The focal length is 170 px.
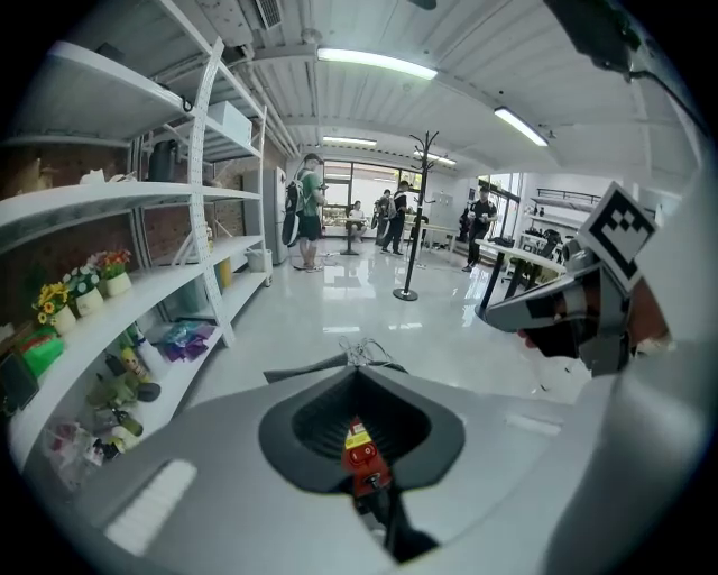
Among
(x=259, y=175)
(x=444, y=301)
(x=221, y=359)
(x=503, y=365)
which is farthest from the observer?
(x=444, y=301)

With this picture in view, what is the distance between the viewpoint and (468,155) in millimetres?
2995

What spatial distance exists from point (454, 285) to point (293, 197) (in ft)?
8.184

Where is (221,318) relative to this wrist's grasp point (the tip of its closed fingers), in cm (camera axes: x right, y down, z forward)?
(-85.1, 11.6, 75.6)

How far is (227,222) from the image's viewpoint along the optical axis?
1.737m

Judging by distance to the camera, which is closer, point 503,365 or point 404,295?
point 503,365

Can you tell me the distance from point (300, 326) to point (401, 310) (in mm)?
895

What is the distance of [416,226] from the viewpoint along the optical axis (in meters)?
1.515

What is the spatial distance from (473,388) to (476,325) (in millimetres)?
756

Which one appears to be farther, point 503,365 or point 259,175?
point 259,175

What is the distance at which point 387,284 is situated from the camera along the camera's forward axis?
6.846ft

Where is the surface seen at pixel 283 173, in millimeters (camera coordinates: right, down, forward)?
(-1145, -1777, 2137)

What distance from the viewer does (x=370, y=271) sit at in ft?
8.265

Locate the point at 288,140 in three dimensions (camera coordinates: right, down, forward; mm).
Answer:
(-1503, -3217, 2773)

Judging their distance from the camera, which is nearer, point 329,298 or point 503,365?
point 503,365

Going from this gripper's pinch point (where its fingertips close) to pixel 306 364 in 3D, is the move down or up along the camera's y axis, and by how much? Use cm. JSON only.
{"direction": "down", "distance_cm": 37.3}

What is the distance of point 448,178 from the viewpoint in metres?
4.273

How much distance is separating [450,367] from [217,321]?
57.70 inches

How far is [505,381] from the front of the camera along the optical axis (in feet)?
2.652

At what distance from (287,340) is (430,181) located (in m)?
5.538

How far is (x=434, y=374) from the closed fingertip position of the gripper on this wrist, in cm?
100.2

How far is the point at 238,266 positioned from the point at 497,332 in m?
3.102

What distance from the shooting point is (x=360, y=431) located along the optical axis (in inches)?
11.95

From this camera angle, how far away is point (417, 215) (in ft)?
4.814

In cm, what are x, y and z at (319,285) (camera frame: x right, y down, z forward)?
(-46.0, -5.8, 192.0)

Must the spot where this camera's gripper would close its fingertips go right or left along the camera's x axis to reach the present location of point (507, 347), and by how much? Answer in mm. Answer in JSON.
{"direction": "right", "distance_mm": 1211}

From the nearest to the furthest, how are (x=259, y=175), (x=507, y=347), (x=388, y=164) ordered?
(x=507, y=347) → (x=259, y=175) → (x=388, y=164)
